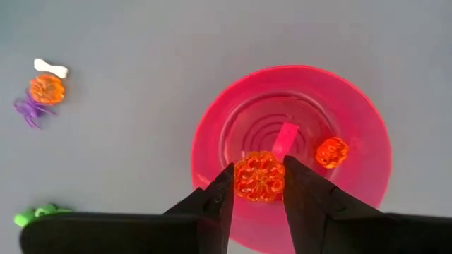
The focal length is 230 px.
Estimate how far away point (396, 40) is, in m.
0.169
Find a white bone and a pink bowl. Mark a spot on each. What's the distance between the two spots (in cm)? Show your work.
White bone: at (60, 70), depth: about 18.0 cm
Pink bowl: at (299, 95), depth: about 16.8 cm
Difference in the image plane: about 18.7 cm
Depth difference = 18.0 - 16.8 = 1.2 cm
Straight-line distance = sqrt(difference in the image plane^2 + depth difference^2) = sqrt(18.7^2 + 1.2^2) = 18.7 cm
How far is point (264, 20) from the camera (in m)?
0.171
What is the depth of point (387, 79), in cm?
17.5
